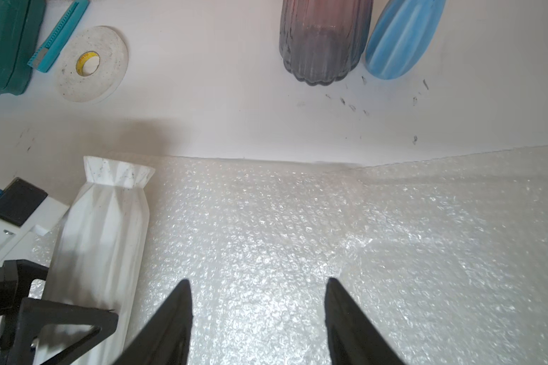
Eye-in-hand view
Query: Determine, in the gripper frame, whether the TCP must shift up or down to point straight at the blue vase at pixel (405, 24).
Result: Shift up.
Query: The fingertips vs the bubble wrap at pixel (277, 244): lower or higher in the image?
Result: The fingertips are lower in the image.
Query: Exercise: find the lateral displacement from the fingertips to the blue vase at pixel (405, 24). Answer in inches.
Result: Best guess: 5.5 inches to the right.
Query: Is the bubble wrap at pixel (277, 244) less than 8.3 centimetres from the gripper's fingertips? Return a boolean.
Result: false
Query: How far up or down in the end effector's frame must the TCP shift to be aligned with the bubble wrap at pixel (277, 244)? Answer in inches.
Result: Move the gripper 4.6 inches down.
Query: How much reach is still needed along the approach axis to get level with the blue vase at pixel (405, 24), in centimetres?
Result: Close to 18.6 centimetres.
